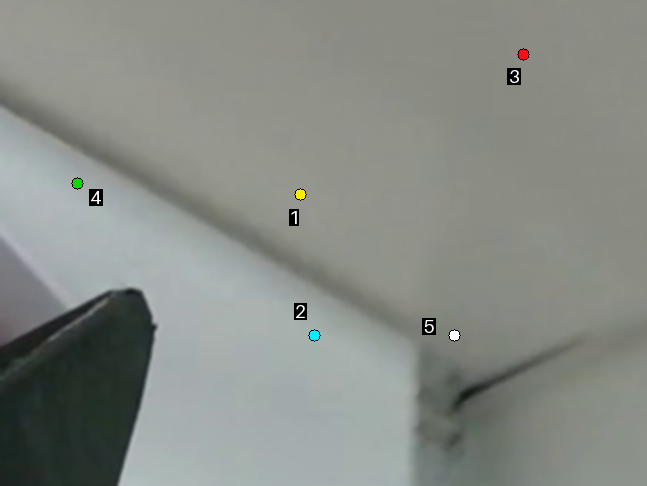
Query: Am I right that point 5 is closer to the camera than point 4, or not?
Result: No
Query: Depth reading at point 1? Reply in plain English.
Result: I'd estimate 62.9 centimetres.
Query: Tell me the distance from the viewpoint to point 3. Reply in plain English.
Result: Point 3 sits about 49.9 centimetres away.
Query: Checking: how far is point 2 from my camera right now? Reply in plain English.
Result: Its depth is about 71.6 centimetres.
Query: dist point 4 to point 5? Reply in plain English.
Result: It's about 32.8 centimetres.
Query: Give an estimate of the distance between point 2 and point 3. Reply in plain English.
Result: About 30.4 centimetres, straight-line.
